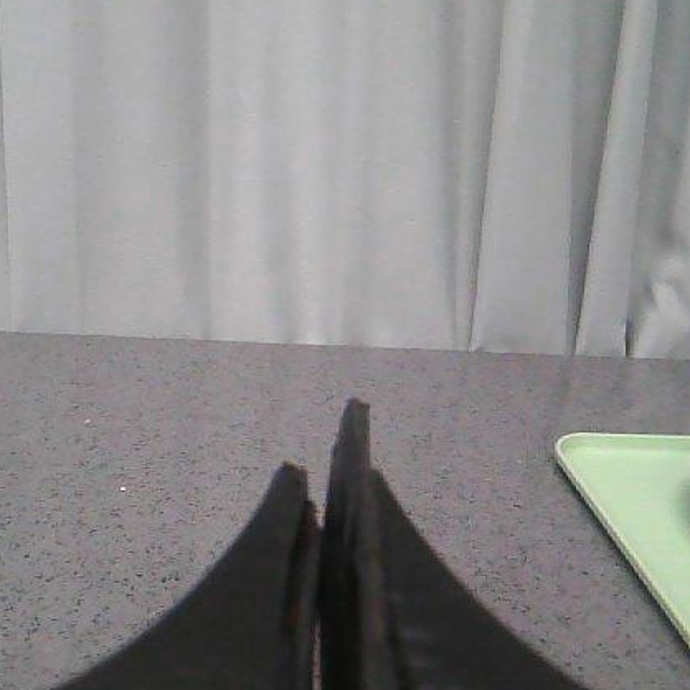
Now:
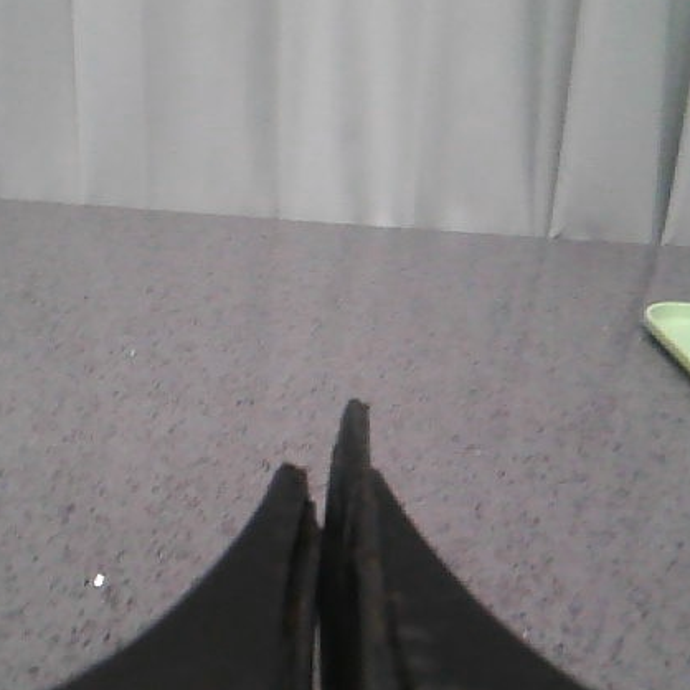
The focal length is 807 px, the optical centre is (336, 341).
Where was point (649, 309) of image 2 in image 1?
[559, 442]
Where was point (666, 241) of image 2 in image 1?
[579, 352]
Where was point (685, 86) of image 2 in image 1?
[591, 211]
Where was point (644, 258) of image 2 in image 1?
[559, 371]
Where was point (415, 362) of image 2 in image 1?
hidden
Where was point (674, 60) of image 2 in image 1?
[579, 188]
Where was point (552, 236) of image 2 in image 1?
[472, 350]
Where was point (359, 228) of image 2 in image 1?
[289, 347]
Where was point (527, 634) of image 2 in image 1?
out of view
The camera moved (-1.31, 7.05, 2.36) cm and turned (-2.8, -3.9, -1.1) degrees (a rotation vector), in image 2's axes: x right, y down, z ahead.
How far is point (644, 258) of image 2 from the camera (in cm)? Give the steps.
In image 1: (559, 371)
Lens distortion: small
Without the rotation = (559, 371) rotated by (2.8, 3.9, 1.1) degrees = (619, 337)
Parallax in y = 337 − 258 = 79 px
Pixels from centre = 337 − 341 = -4 px
Depth = (focal length × move down − pixels from centre × move ahead) ÷ parallax = (807 × 7.05 − (-4) × 2.36) ÷ 79 = (5689.35 − (-9.44)) ÷ 79 = 5698.79 ÷ 79 = 72.1 cm
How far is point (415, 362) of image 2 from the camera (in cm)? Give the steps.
In image 1: hidden, so can't triangulate
Depth ≈ 48.8 cm
